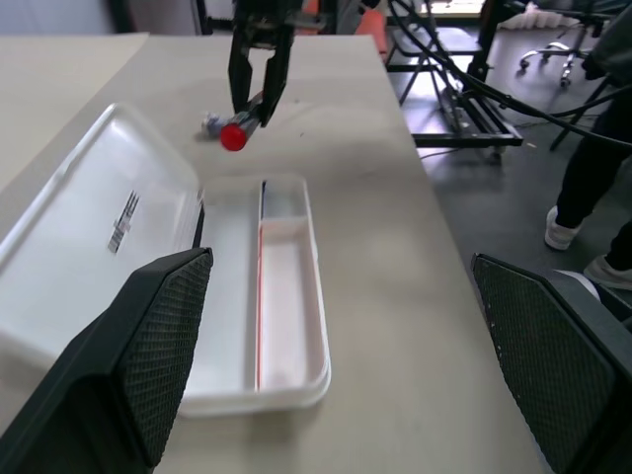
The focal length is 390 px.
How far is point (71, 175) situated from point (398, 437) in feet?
0.678

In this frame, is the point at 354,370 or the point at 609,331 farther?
the point at 354,370

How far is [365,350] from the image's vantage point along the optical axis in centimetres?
21.7

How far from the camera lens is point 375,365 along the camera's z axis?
0.687ft

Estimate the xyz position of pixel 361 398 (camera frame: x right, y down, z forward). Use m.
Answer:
(0.023, 0.079, 0.195)

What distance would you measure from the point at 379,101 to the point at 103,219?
1.174ft

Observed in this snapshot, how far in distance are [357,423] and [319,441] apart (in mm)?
20

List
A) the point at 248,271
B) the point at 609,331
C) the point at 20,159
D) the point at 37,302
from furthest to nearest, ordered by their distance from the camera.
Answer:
the point at 20,159 > the point at 248,271 > the point at 37,302 > the point at 609,331

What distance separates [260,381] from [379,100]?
37.5 cm

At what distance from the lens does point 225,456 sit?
0.174 m

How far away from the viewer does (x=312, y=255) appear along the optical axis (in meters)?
0.254

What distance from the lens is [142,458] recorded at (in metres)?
0.067

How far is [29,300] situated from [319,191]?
0.219 m

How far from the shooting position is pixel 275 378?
0.202 metres

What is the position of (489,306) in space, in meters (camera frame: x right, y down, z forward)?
(0.042, 0.016, 0.095)

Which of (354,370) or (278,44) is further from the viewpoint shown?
(278,44)

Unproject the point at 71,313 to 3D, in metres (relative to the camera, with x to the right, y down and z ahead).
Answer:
(-0.107, 0.032, 0.170)

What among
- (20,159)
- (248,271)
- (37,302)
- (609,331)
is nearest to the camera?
(609,331)

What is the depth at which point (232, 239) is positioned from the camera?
0.934 ft

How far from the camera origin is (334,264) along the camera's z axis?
26.8 centimetres

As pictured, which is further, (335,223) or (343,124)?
(343,124)

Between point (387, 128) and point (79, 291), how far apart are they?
33.1 cm

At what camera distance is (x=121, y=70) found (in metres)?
0.541
